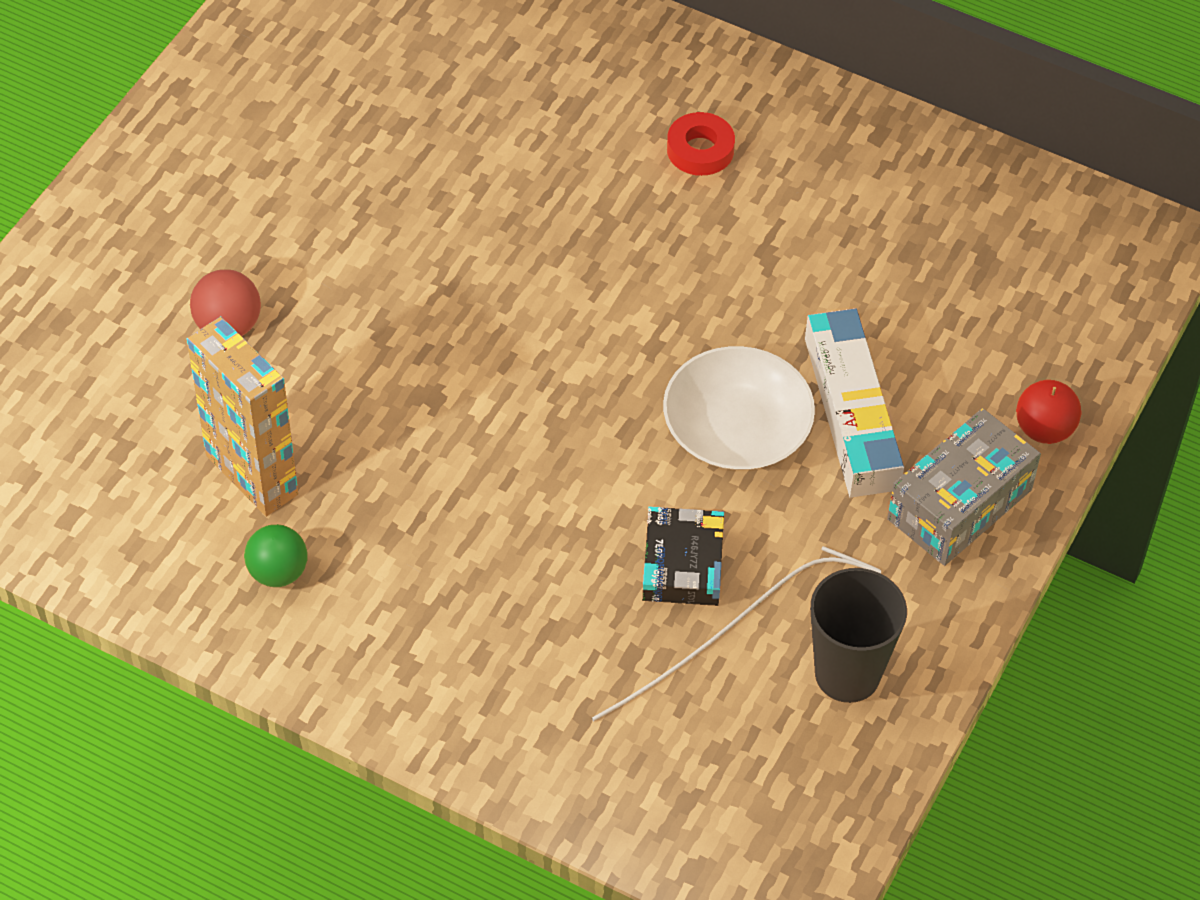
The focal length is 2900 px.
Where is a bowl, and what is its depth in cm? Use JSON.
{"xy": [738, 407], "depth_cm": 273.8}
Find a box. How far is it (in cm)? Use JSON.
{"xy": [963, 486], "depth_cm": 262.1}
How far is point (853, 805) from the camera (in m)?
2.502
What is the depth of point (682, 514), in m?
2.637
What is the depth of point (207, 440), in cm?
267.0
